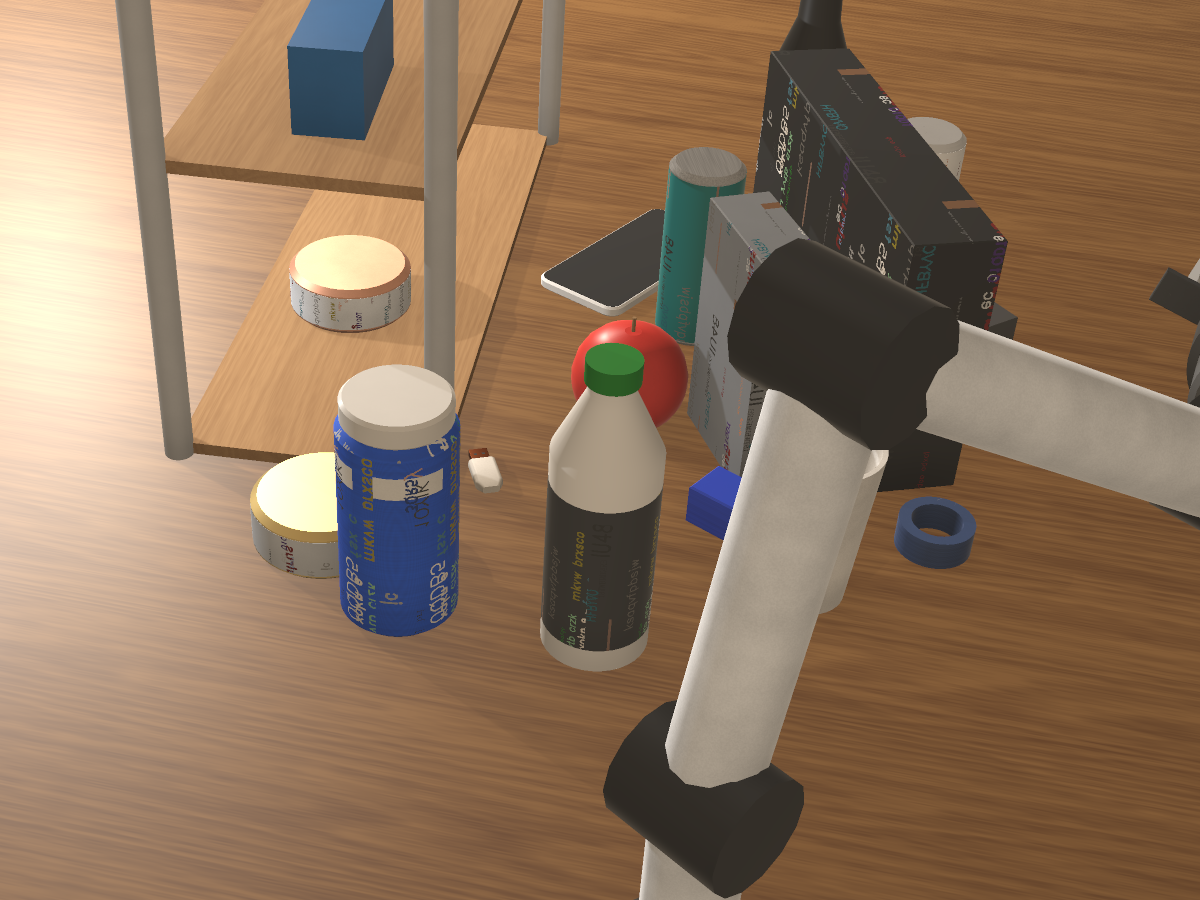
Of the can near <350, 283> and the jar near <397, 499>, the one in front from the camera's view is the jar.
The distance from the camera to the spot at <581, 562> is 0.91 m.
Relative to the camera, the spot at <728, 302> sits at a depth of 1.07 m.
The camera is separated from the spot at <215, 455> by 1.10 m.
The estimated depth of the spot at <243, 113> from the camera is 1.03 m.
